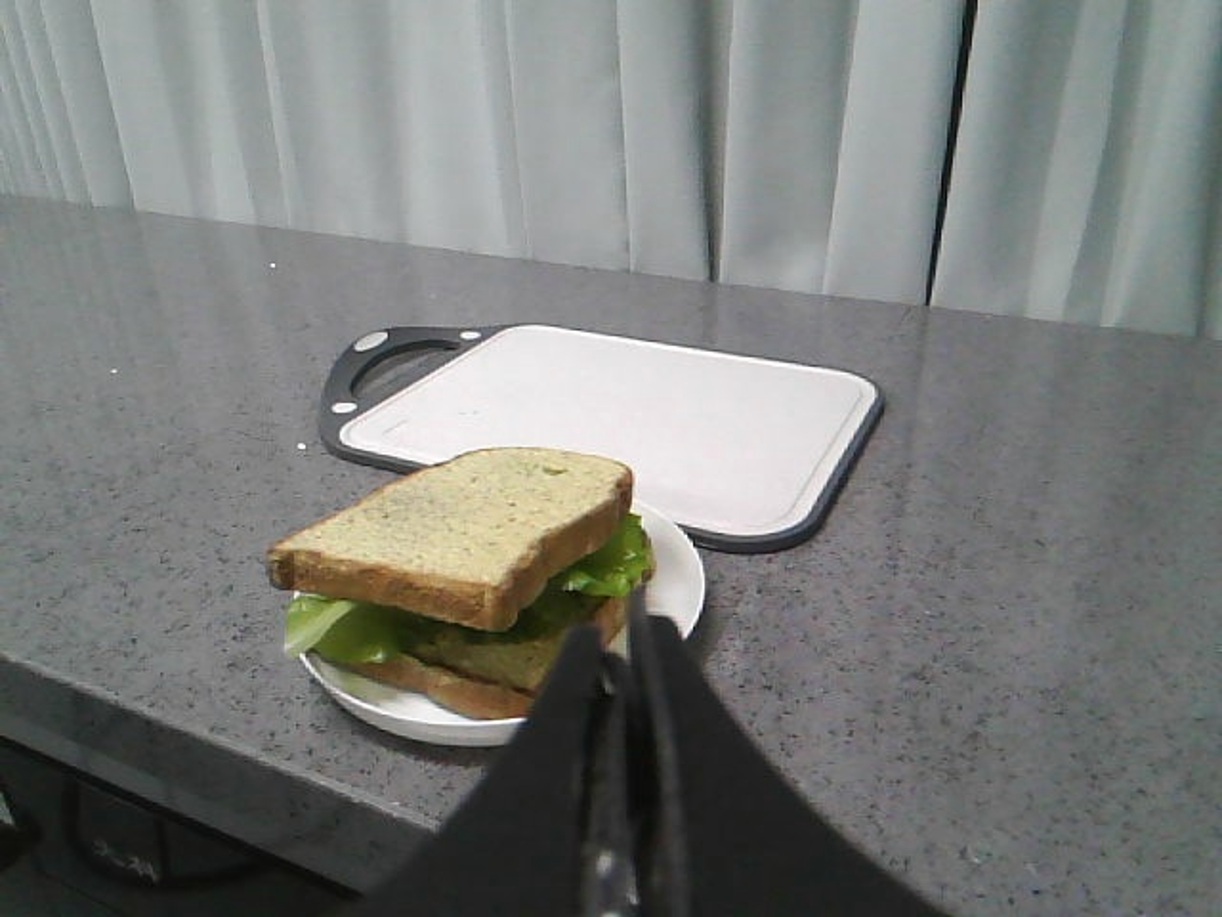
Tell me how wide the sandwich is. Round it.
Approx. 16 cm.
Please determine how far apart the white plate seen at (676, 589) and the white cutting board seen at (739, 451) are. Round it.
Approx. 15 cm.
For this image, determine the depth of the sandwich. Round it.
Approx. 34 cm.
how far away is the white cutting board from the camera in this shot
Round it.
Approx. 56 cm.
